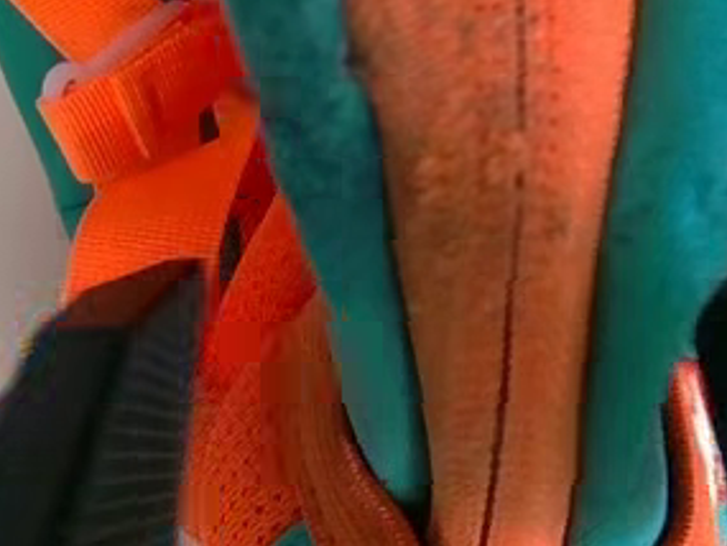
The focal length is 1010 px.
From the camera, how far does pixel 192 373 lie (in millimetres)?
94

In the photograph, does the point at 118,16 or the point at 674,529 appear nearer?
the point at 674,529

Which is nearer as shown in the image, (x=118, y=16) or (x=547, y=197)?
(x=547, y=197)

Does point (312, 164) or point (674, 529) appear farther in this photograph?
point (674, 529)

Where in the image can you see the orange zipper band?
(498, 47)

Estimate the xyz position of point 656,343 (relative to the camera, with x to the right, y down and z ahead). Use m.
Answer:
(0.021, 0.005, 0.074)

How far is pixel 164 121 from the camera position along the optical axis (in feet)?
0.53

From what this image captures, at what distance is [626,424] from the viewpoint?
8.1cm

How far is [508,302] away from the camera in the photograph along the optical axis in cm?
7.1

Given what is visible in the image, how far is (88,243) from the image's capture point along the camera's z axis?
0.15 meters

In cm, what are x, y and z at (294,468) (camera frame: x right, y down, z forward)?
(-0.7, 2.0, 10.7)

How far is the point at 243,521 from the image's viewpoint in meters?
0.12

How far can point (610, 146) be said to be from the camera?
0.07 meters

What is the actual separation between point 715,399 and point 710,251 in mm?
32

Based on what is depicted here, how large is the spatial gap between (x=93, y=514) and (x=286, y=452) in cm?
4.4

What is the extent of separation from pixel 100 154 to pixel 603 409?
107mm

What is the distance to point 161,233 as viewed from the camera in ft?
0.49
